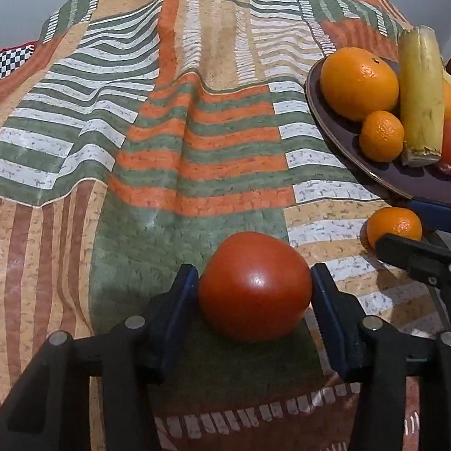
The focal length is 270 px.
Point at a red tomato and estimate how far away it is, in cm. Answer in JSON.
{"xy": [254, 284], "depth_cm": 9.5}
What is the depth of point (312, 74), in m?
0.213
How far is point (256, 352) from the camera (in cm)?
11.4
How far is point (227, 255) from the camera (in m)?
0.103
